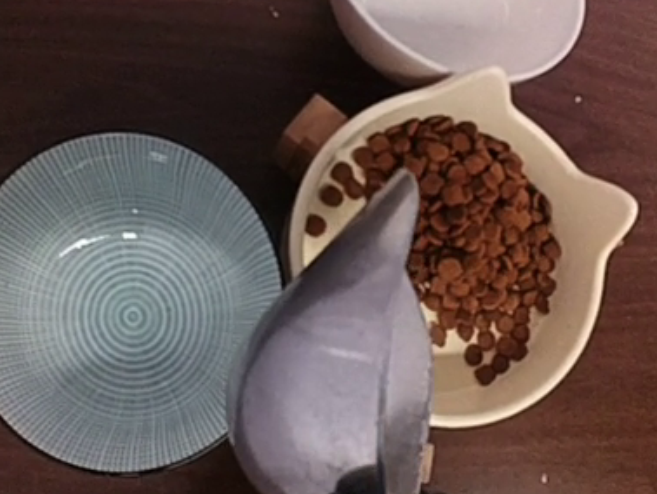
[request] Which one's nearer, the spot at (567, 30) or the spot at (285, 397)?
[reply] spot at (285, 397)
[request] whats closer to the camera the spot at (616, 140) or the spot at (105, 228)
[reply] spot at (105, 228)
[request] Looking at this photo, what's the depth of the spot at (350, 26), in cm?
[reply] 21.7
